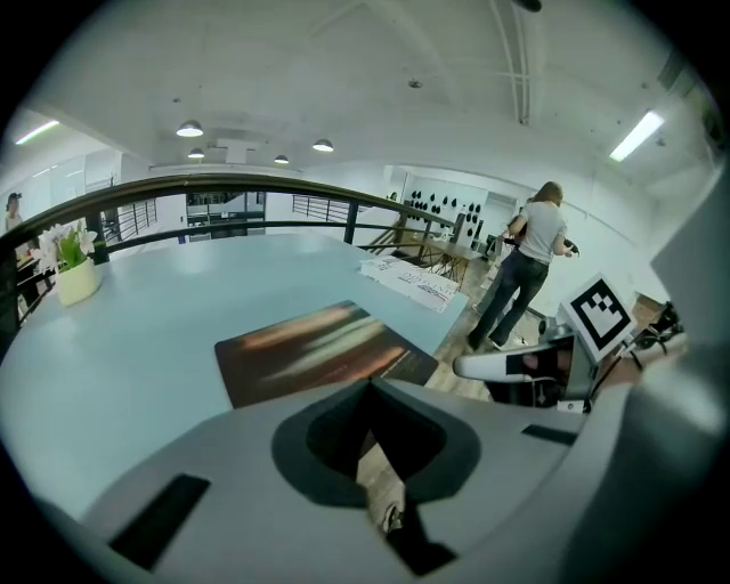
camera distance difference the spot at [373, 200] vs the dark railing near [227, 188]: 25.2 inches
depth excess of the spot at [400, 199] over the spot at [286, 290]: 194.8 inches
true distance the dark railing near [227, 188] to the spot at [286, 290]: 26.1 inches
Distance (the spot at [516, 337], the spot at [299, 356]): 102.6 inches
